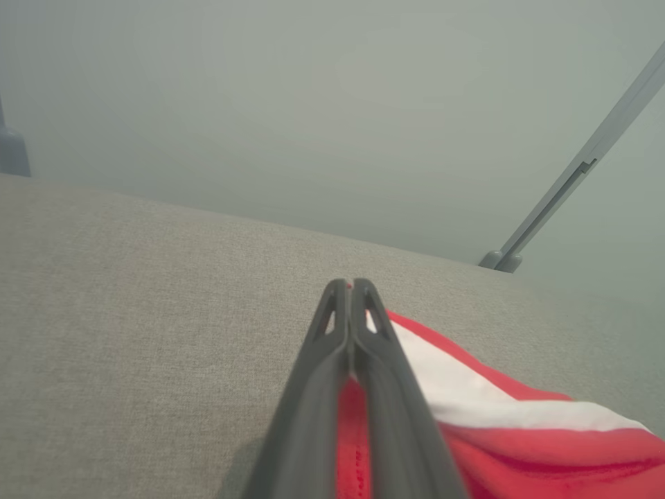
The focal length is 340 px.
The camera's distance to the spot at (84, 107) comes out to 464 mm.
The depth of the spot at (73, 186) is 291 mm.
The spot at (269, 37) is at a depth of 432 mm.
Of the spot at (510, 205) and the spot at (119, 363), the one with the larger depth is the spot at (510, 205).
